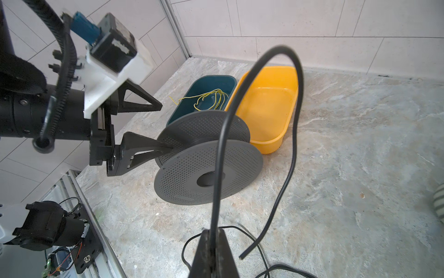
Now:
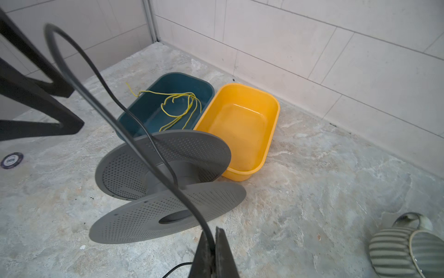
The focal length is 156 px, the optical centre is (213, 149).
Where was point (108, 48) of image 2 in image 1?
[156, 75]
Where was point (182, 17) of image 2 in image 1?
[204, 29]
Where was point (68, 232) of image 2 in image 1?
[148, 205]
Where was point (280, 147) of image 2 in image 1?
[311, 115]
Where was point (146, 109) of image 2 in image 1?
[186, 112]
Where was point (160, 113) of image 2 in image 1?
hidden
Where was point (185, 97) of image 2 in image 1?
[213, 94]
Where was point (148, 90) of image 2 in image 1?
[184, 96]
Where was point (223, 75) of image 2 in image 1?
[247, 65]
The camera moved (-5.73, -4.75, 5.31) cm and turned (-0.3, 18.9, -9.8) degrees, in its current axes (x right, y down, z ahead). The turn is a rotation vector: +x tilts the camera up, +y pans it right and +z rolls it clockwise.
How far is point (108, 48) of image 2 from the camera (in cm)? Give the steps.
In image 1: (156, 75)
Lens distortion: small, but non-square pixels can throw off triangulation
Depth ≈ 58.4 cm
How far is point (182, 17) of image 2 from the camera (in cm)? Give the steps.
In image 1: (204, 29)
Lens distortion: small, but non-square pixels can throw off triangulation
Depth ≈ 56.7 cm
